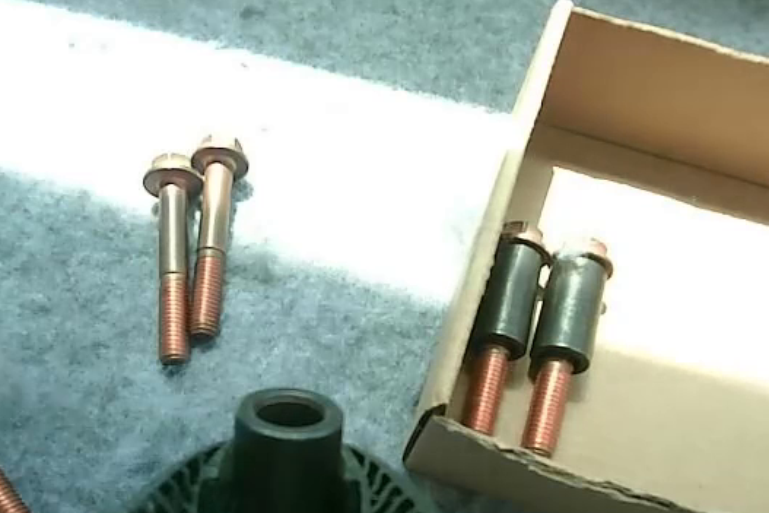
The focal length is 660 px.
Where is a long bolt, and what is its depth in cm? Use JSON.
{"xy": [566, 332], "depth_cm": 19.6}
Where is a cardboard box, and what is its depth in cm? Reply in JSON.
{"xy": [638, 152], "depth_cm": 25.1}
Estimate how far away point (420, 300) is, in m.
0.221
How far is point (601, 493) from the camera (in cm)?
14.8
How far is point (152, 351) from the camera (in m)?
0.209
